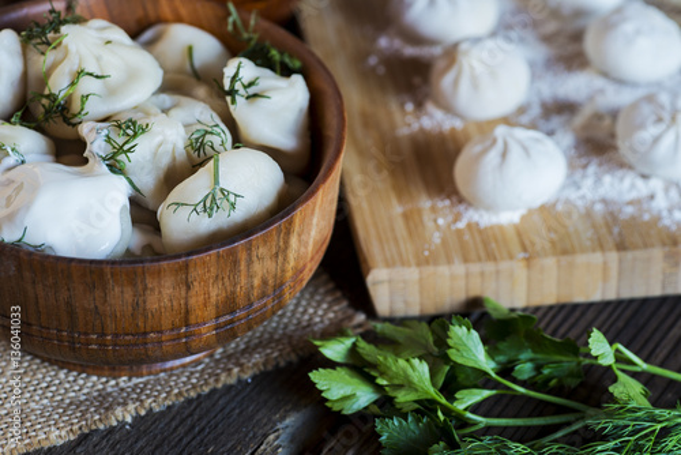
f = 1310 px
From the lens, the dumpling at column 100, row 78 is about 54.2 centimeters away.
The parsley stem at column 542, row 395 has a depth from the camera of 55.2 centimeters.
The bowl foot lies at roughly 56.0 centimeters from the camera.
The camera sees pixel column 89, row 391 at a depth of 55.7 centimeters.
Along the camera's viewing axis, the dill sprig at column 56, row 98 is 54.1 centimeters out.
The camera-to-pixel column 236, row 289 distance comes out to 50.8 centimeters.
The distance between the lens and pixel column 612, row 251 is 60.7 centimeters.
